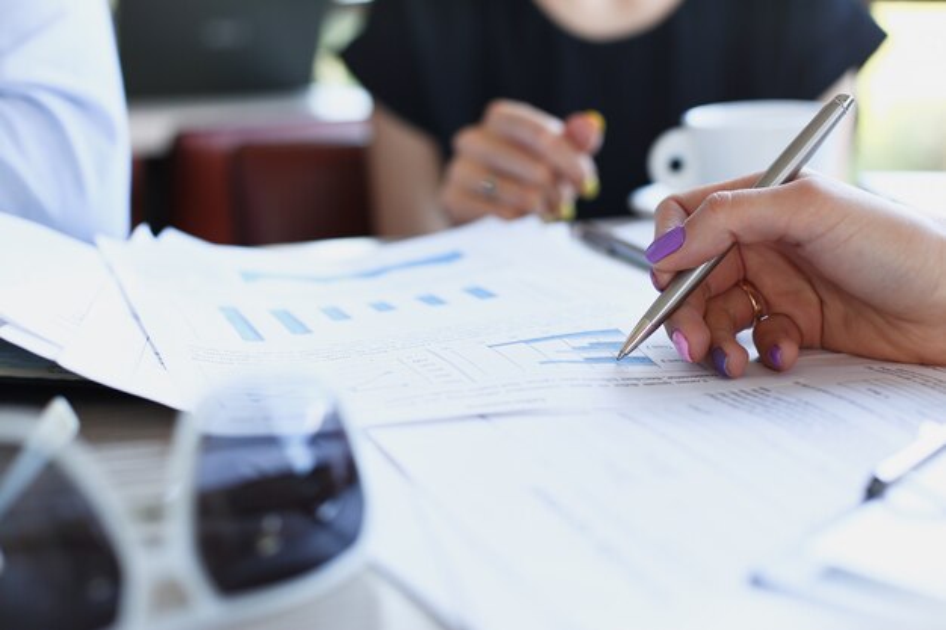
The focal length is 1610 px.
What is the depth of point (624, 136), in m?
1.020
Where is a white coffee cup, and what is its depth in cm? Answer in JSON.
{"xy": [735, 142], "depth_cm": 75.9}
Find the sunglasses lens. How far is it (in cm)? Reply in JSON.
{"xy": [274, 487], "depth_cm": 42.7}
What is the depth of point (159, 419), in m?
0.516
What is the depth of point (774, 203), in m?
0.545
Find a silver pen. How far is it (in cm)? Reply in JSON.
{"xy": [763, 182], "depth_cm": 57.5}
